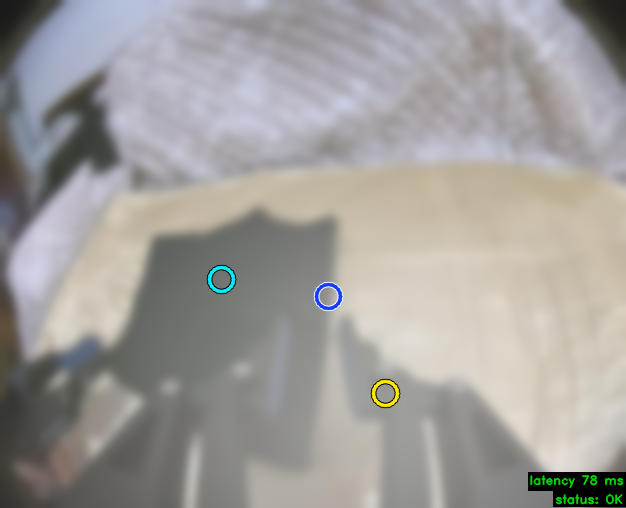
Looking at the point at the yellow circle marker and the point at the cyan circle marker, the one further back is the point at the cyan circle marker.
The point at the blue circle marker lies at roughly 6 inches from the camera.
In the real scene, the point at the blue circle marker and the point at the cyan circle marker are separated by 3 inches, point to point.
